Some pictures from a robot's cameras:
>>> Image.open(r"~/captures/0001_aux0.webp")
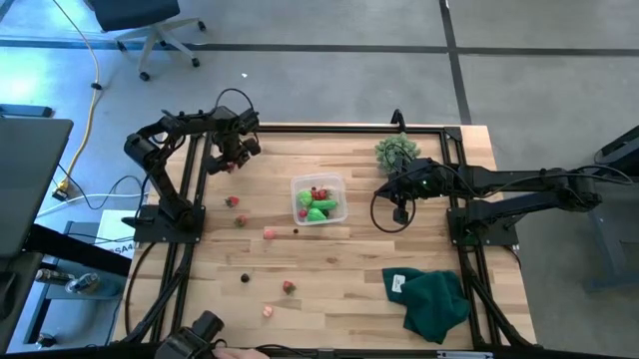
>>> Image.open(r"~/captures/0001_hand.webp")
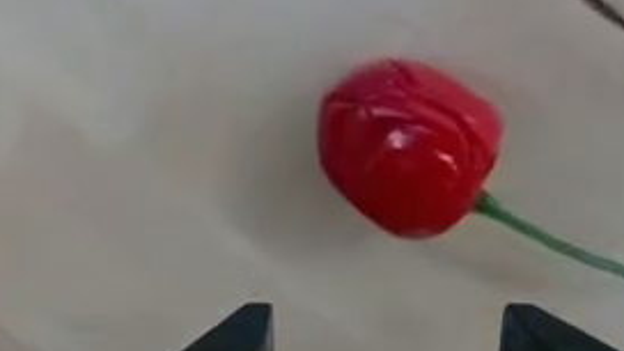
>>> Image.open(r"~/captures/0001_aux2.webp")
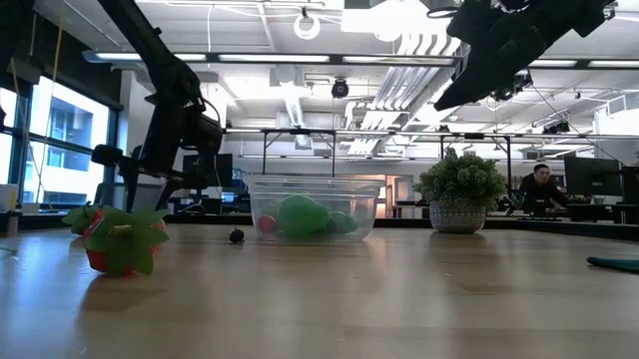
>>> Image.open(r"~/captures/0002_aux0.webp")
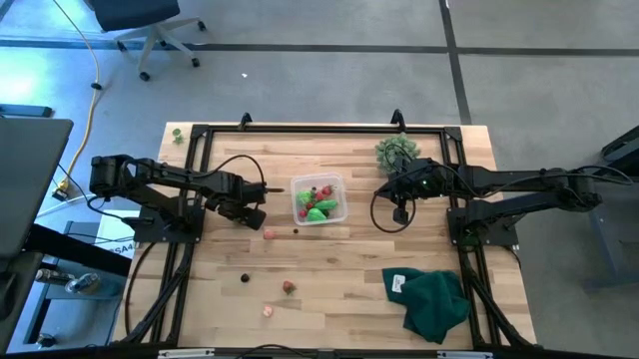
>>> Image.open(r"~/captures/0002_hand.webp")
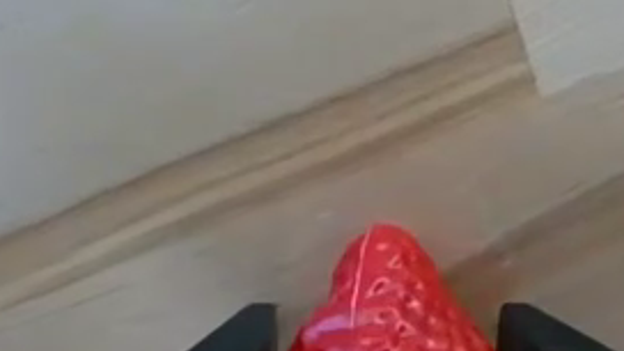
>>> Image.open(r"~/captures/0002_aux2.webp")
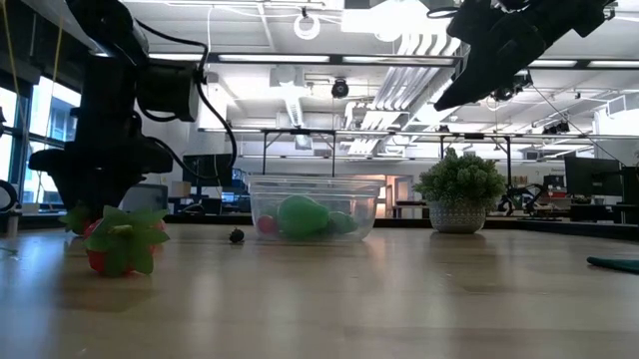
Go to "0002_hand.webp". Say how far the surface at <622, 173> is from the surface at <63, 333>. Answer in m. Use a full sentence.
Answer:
distance from the surface at <622, 173> to the surface at <63, 333> is roughly 0.087 m
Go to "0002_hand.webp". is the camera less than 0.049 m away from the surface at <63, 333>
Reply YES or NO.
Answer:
NO
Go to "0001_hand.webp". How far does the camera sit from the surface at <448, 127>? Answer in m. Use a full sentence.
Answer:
The z-distance from the camera to the surface at <448, 127> is 0.097 m.
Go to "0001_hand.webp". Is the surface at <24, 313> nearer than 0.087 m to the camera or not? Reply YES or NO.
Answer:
NO
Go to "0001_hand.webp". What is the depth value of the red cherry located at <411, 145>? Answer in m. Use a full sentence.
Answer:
From the lens, the red cherry located at <411, 145> is about 0.098 m away.
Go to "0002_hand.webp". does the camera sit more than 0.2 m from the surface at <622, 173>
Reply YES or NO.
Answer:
NO
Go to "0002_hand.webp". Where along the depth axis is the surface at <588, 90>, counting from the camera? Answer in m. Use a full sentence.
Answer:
Judging by eye, the surface at <588, 90> is 0.102 m from the camera.
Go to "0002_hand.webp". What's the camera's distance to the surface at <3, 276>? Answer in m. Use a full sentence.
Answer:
The distance between the camera and the surface at <3, 276> comes out to 0.110 m.
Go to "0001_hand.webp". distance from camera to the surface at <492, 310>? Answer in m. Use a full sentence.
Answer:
Along the camera's viewing axis, the surface at <492, 310> is 0.122 m out.
